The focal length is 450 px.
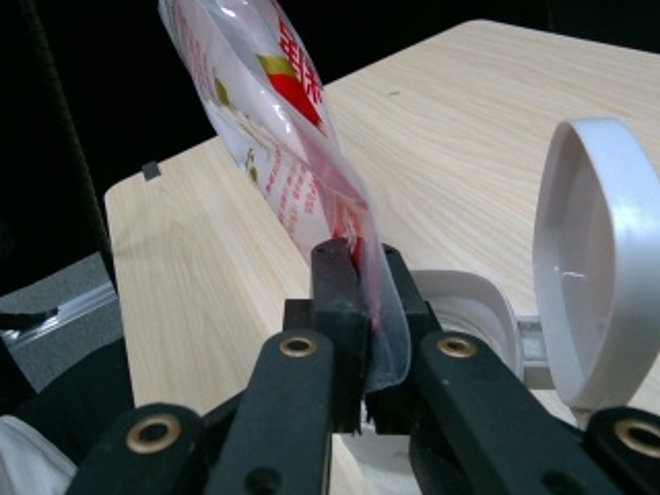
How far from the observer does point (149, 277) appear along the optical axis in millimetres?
415

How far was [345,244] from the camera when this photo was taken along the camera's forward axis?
115 millimetres

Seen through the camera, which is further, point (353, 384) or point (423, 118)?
point (423, 118)

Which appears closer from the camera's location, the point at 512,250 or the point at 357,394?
the point at 357,394

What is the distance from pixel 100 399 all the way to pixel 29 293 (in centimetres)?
129.9

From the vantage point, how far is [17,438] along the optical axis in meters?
0.33

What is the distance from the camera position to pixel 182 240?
0.45m

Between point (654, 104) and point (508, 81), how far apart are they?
148 millimetres

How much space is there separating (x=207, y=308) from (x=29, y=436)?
0.18m

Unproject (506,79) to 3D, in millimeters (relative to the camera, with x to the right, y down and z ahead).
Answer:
(202, -193, 520)

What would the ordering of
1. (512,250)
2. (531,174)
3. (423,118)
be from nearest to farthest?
(512,250) < (531,174) < (423,118)

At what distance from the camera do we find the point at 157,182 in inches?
21.68

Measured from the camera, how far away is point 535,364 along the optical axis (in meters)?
0.16

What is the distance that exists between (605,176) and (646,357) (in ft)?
0.14

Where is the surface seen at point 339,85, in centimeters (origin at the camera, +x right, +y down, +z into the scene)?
(1.3, -22.6, 62.5)

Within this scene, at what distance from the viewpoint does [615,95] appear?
44.3 cm

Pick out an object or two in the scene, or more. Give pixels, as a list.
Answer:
- raised lid (605, 256)

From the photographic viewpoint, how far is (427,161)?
1.444 ft
